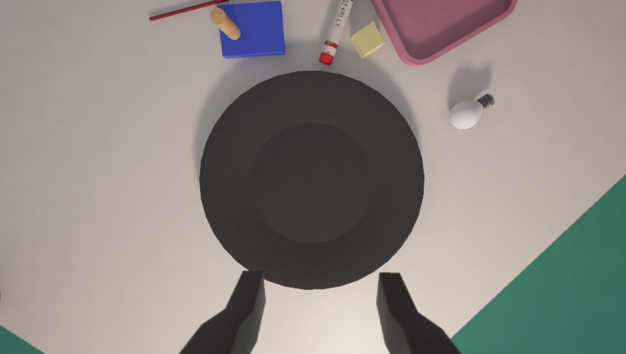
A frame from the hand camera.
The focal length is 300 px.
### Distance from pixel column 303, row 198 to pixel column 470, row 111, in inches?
7.8 inches

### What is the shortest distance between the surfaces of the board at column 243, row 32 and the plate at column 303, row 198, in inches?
0.9 inches

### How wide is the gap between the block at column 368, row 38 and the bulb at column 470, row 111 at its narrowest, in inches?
3.9 inches

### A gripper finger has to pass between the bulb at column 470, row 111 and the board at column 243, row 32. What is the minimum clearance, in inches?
7.4 inches

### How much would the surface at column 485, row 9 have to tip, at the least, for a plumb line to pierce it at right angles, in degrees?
0 degrees

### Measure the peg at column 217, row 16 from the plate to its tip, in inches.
2.1 inches

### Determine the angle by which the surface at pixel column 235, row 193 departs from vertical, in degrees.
73 degrees

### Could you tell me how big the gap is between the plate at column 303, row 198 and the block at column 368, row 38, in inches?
1.0 inches

